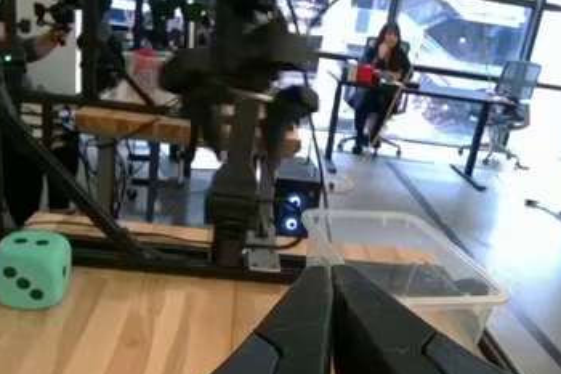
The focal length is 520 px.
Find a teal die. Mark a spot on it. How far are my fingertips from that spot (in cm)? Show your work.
Where the fingertips would meet: pixel (341, 291), depth ≈ 10.9 cm
Teal die: pixel (31, 270), depth ≈ 65.6 cm
Forward = object depth − fingertip depth = 65.6 − 10.9 = 54.7 cm
Right of the fingertips ≈ -34.0 cm
Down from the fingertips ≈ 6.8 cm
Distance = √(forward² + right² + down²) = √(54.7² + (-34.0)² + 6.8²) = 64.8 cm
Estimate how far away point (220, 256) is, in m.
0.820
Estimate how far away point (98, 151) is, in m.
1.803
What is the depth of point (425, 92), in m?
4.483
